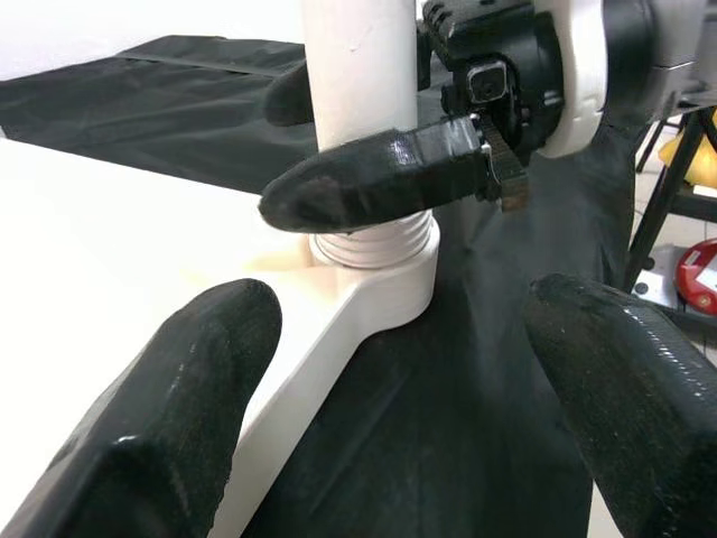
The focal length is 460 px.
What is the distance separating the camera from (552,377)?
0.09 m

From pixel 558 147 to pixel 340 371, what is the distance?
0.12 metres

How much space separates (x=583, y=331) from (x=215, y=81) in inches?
21.63

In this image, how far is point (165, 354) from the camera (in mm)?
66

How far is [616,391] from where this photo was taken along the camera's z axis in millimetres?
69

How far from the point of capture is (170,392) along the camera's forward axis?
0.198 feet

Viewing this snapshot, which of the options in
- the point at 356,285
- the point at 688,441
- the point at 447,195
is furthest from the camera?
the point at 356,285

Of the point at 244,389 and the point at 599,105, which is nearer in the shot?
the point at 244,389

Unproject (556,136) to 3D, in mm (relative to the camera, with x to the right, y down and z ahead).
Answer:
(64, -45, 152)

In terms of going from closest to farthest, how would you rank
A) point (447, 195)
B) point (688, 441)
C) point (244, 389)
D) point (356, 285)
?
point (688, 441) < point (244, 389) < point (447, 195) < point (356, 285)

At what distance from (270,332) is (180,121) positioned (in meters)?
0.41

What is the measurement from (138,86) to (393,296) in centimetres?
49.8

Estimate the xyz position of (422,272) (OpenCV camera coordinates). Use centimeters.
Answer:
(2.7, 0.1, 20.5)

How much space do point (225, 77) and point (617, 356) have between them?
566mm

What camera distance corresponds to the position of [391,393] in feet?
0.62

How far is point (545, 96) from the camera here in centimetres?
14.3

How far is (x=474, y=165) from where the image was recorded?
0.13m

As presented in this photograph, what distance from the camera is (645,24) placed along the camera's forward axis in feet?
0.45

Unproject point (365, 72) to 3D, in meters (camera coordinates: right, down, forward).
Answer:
(0.001, -0.063, 0.145)

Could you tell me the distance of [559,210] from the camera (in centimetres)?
28.7

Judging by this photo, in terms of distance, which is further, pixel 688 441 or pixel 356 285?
pixel 356 285

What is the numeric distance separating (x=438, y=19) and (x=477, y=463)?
0.496 ft

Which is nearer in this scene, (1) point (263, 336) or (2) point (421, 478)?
(1) point (263, 336)
